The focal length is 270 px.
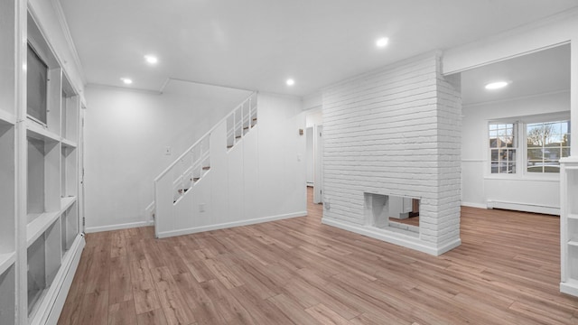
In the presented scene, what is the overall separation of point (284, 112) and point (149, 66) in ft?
8.52

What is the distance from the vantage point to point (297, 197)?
579 centimetres

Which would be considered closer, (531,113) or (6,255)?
(6,255)

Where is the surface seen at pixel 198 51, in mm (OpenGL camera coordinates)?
(-1109, 1363, -3328)

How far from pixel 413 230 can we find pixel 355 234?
86 centimetres

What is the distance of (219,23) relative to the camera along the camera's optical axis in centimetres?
268

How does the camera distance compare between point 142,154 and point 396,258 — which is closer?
point 396,258

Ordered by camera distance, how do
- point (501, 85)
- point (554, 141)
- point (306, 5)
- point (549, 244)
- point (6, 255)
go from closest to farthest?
point (6, 255)
point (306, 5)
point (549, 244)
point (501, 85)
point (554, 141)

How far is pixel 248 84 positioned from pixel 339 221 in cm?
289

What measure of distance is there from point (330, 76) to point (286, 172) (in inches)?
84.6

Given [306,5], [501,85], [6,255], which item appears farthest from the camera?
[501,85]

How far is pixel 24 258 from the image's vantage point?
1.35 meters

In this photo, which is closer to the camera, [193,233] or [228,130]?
[193,233]

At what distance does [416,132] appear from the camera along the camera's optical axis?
357cm

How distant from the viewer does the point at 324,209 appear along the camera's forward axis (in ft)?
16.6

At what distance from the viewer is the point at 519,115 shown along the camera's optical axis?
604 centimetres

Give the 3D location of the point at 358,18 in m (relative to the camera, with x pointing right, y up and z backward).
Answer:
(0.66, 1.38, -2.60)

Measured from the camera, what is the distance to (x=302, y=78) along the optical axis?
14.9 ft

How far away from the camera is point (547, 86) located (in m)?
5.17

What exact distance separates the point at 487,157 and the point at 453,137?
4010 millimetres

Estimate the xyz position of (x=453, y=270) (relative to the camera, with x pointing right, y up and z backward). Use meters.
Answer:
(1.77, -1.16, -2.93)

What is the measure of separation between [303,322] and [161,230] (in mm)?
3071

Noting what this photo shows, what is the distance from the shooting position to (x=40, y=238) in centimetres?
226
